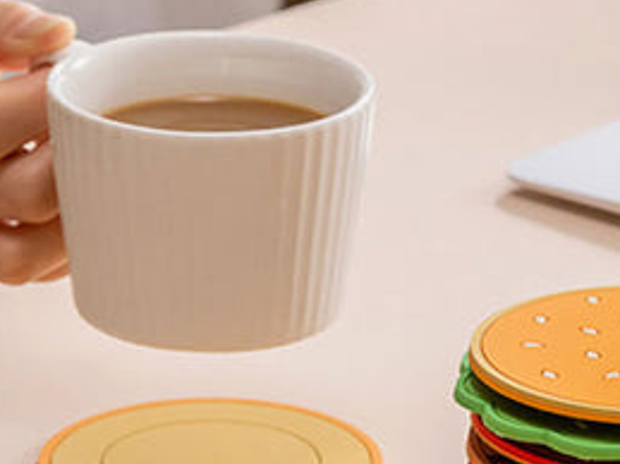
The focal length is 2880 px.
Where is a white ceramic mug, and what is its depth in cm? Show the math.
Position in the image: (209, 190)
Edge pixels: (132, 37), (283, 343)
Size in the image = √((283 - 132)² + (343 - 37)²) = 341 px
Real size ≈ 9.9 cm
Depth = focal length · real size / size in the image = 2880 · 9.9 / 341 = 83.6 cm
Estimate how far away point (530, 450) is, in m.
0.79
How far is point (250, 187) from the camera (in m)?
0.82
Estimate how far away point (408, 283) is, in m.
1.04
